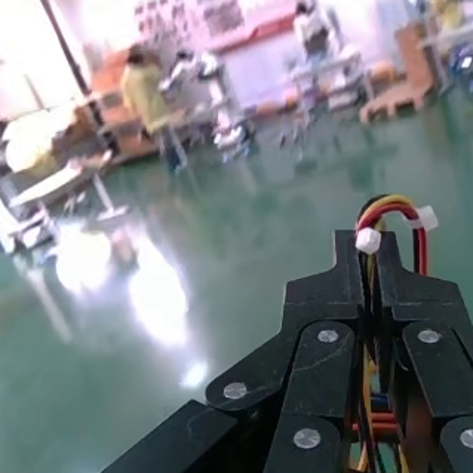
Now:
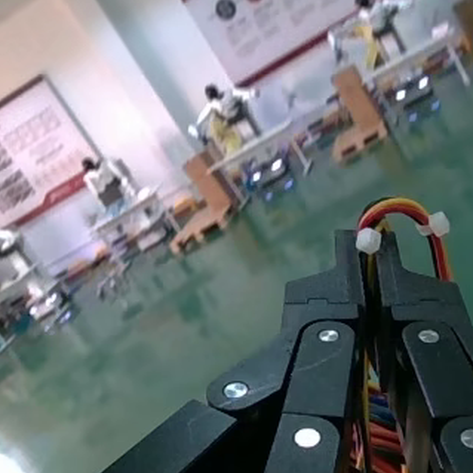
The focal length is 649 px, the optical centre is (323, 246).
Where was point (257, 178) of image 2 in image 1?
[466, 65]
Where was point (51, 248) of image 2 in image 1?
[247, 82]
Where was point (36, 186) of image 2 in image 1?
[247, 18]
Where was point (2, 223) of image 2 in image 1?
[209, 46]
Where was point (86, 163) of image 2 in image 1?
[299, 6]
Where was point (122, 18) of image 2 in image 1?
out of view
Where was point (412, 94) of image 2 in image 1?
out of view
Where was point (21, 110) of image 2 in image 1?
out of view
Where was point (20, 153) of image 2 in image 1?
out of view
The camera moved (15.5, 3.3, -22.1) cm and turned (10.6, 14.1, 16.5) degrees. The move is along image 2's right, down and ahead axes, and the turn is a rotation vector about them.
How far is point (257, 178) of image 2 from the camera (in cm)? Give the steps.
Same point in image 1: (466, 65)
Lens distortion: small
With the camera's turn undone = (466, 65) rotated by (-10.6, -14.1, -16.5) degrees = (266, 181)
Disparity in x = 266 - 257 = 9 px, too small to triangulate
Depth by eye ≈ 752.2 cm
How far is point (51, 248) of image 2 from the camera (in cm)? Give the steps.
Same point in image 1: (247, 82)
Lens distortion: small
With the camera's turn undone = (247, 82) rotated by (-10.6, -14.1, -16.5) degrees = (54, 250)
Disparity in x = 54 - 51 = 3 px, too small to triangulate
Depth by eye ≈ 815.7 cm
